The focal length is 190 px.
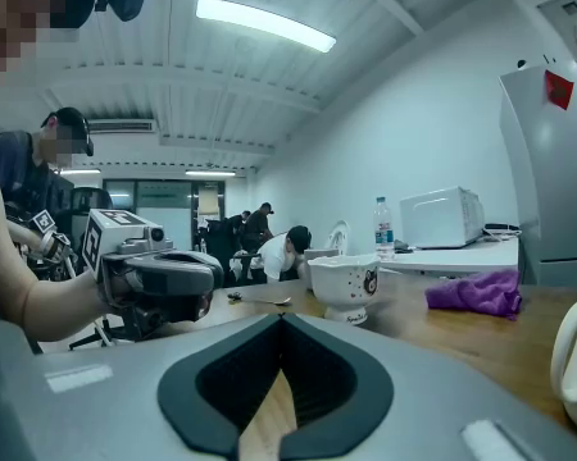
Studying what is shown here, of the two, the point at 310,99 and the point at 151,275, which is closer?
the point at 151,275

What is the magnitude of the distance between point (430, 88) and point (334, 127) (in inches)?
51.96

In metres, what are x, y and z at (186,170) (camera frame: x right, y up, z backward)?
(-2.414, 1.409, -4.158)

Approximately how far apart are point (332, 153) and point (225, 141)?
2.363 m

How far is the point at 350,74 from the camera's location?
6.614ft

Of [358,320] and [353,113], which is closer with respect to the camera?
[358,320]

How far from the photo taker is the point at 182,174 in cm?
419.5

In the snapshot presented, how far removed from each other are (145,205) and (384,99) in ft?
16.407

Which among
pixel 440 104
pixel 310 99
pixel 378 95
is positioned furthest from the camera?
pixel 310 99

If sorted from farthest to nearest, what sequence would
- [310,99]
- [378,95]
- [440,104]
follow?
[310,99], [378,95], [440,104]

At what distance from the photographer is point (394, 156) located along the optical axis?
1.634 meters

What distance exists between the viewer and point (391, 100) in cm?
157.3

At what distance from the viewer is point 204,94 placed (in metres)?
2.288

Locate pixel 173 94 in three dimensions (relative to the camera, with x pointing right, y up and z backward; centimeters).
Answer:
(-164.5, 195.6, -218.0)

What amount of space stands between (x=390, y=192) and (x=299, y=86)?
1902mm

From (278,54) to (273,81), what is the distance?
1.451 ft

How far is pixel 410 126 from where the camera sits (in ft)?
4.720

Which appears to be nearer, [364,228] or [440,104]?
[440,104]

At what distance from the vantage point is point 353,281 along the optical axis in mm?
327

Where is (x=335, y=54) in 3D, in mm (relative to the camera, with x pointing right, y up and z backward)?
(538, 2009, -1712)

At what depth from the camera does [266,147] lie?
3953 millimetres

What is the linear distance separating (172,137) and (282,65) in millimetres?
2578

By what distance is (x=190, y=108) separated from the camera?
99.74 inches
